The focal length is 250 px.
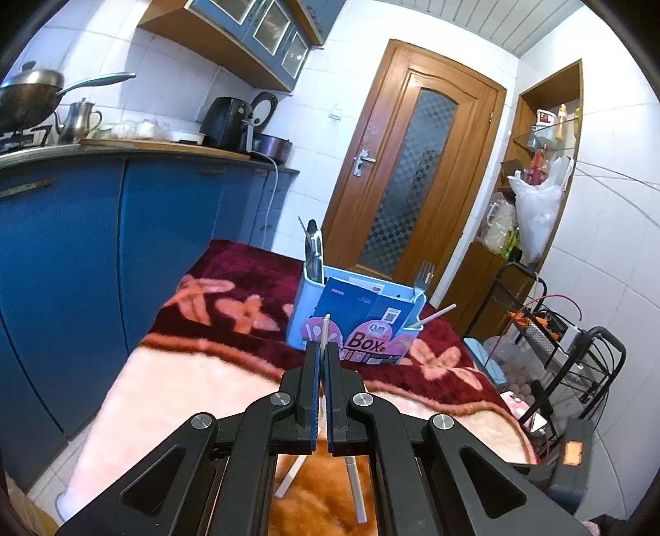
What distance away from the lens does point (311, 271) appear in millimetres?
335

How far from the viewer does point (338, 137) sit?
143.5 cm

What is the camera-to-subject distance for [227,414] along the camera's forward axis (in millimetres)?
215

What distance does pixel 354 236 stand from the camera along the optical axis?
1.622 metres

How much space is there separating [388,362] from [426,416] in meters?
0.112

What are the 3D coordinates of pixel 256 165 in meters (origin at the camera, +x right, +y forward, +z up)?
(-0.307, 1.038, 0.524)

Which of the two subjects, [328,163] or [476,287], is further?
[328,163]

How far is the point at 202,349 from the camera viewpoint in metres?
0.278

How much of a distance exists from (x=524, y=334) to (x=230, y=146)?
53.33 inches

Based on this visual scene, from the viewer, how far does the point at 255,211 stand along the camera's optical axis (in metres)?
1.267

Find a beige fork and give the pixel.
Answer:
(326, 330)

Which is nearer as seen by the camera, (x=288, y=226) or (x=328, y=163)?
(x=328, y=163)

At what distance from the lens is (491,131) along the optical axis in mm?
1180

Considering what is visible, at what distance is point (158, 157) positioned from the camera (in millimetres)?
507

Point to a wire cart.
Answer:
(578,351)

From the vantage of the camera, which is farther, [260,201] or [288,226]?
[288,226]

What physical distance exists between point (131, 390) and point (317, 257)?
279mm

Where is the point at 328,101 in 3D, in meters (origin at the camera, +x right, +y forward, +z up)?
(0.025, 1.353, 1.175)
